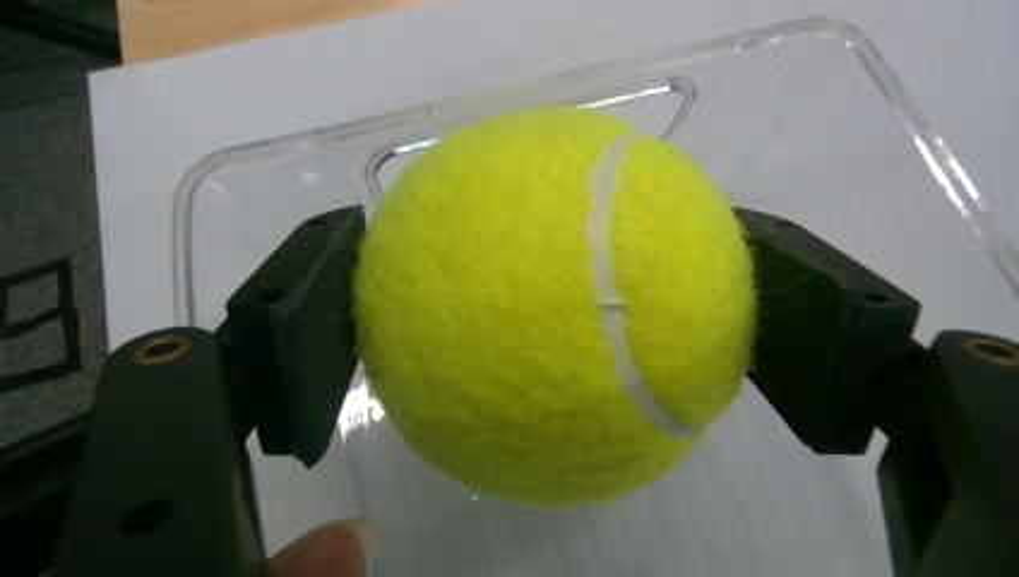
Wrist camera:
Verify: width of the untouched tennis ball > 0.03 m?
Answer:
Yes
